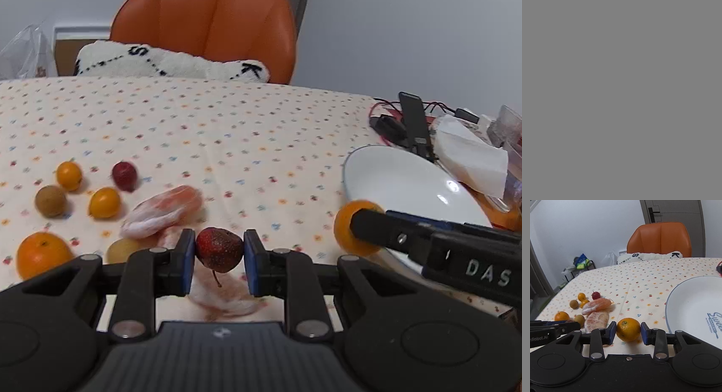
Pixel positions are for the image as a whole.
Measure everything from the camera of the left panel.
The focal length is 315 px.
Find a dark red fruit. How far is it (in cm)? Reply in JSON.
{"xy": [219, 253], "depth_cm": 13.6}
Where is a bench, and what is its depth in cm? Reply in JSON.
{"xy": [182, 134], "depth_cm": 36.0}
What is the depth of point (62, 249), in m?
0.18
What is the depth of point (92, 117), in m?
0.36
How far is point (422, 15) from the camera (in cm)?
88.0
